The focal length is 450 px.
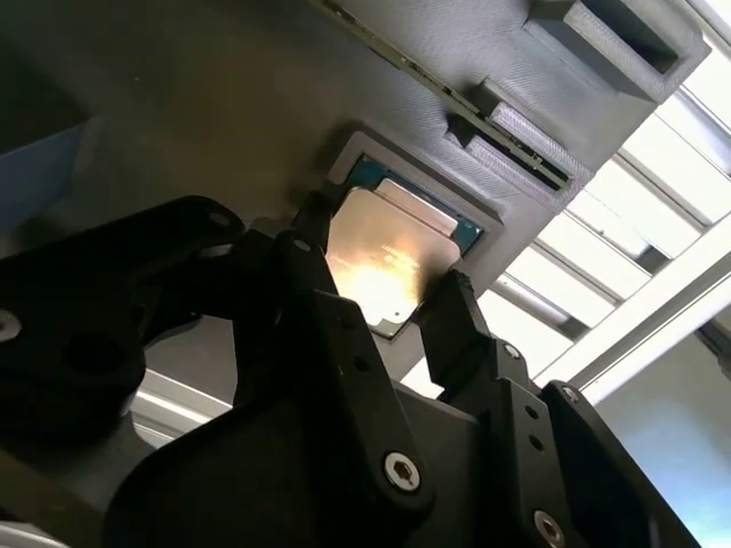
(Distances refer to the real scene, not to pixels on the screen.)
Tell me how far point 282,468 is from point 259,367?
0.104ft

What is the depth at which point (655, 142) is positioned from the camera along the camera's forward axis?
14.9cm

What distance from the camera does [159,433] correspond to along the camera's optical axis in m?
0.223

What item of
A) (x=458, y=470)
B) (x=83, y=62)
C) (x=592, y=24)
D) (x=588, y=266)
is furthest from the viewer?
(x=588, y=266)

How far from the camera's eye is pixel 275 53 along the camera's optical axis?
0.129m

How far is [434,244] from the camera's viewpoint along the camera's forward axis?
0.478ft

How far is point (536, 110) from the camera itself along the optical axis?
0.136m

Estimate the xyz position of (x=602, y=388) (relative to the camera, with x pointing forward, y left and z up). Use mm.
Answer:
(206, -110, -53)

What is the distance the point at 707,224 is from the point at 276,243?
0.157 m

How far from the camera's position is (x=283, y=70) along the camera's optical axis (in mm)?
131

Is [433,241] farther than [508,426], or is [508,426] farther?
[433,241]

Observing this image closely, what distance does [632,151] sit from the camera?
15.1cm

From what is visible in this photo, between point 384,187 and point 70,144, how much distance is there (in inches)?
3.79

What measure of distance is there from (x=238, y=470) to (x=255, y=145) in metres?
0.107

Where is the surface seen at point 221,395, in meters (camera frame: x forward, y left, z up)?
(0.201, 0.064, -0.055)

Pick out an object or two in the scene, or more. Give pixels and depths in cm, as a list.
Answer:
- cpu [394,244]: 14.3 cm
- grey plastic fixture [514,127]: 11.7 cm

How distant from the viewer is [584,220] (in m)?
0.164

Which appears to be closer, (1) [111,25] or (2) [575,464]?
(2) [575,464]
